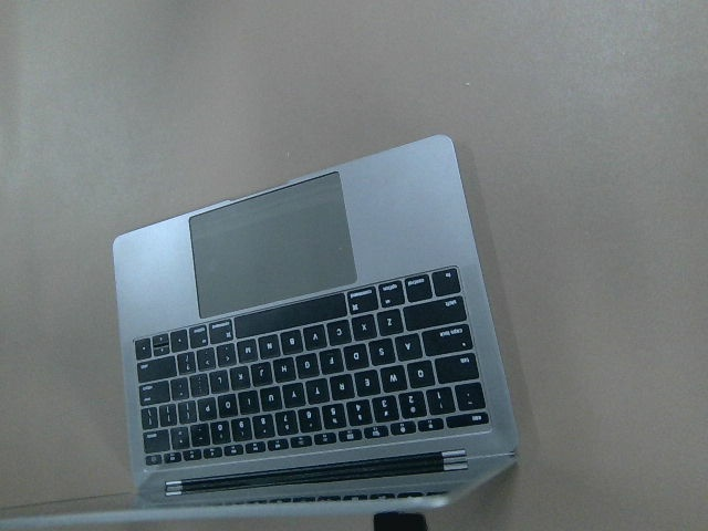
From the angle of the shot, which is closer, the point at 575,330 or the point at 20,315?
the point at 575,330

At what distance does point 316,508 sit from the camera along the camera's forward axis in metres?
0.256

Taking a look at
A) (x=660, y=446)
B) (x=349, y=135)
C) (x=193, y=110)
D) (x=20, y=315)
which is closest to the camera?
(x=660, y=446)

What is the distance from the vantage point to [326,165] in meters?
0.389

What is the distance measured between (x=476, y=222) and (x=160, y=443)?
0.295 m

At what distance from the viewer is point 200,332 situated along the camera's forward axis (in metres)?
0.402

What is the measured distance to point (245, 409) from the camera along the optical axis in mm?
379

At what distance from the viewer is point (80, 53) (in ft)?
1.650

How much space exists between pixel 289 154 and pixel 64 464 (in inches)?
13.20

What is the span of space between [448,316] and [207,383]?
19.3 centimetres

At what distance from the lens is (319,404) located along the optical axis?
14.16 inches

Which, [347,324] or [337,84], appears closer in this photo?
[347,324]

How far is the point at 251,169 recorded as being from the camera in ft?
1.355

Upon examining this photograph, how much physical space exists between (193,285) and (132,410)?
116 millimetres

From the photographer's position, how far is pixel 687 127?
0.305m

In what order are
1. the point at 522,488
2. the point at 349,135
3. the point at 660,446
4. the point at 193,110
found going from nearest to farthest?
the point at 660,446 → the point at 522,488 → the point at 349,135 → the point at 193,110

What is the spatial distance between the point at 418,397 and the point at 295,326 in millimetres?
102

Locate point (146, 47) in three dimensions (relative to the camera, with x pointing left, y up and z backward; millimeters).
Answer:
(193, 200, -472)

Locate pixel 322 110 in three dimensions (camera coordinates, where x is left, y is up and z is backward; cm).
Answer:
(2.5, 11.9, -39.6)

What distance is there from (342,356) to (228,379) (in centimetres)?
9.5

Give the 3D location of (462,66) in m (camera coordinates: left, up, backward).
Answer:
(-0.076, 0.138, -0.360)

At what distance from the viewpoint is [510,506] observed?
315 millimetres

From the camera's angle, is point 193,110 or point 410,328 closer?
point 410,328
